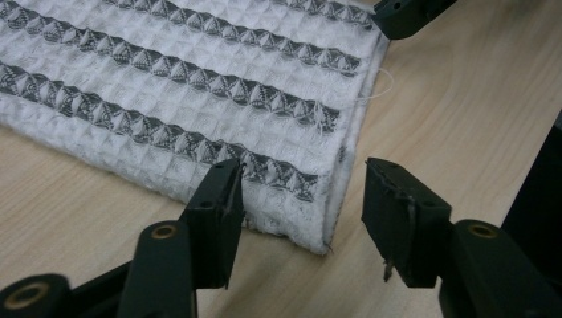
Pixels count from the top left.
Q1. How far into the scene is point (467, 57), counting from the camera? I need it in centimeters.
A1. It's about 15 centimeters away.

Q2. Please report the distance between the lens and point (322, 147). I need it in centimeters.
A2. It's about 13 centimeters away.

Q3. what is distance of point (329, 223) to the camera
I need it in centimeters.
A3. Around 11 centimeters.

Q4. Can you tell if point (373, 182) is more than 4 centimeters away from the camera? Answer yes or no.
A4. yes

